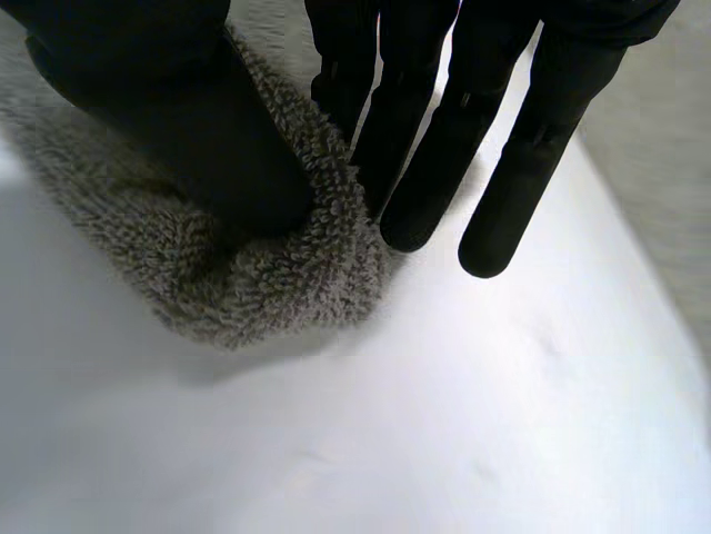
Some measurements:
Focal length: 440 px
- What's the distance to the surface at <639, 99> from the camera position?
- 20.7in
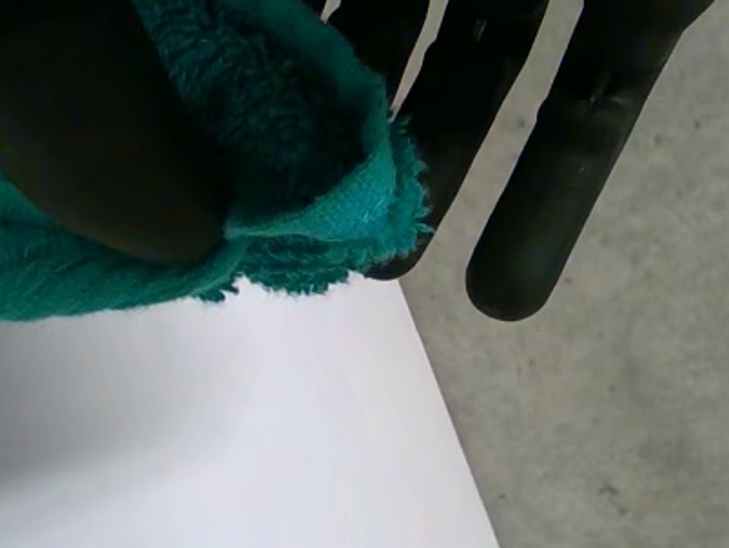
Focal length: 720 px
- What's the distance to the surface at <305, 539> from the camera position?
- 15.0in
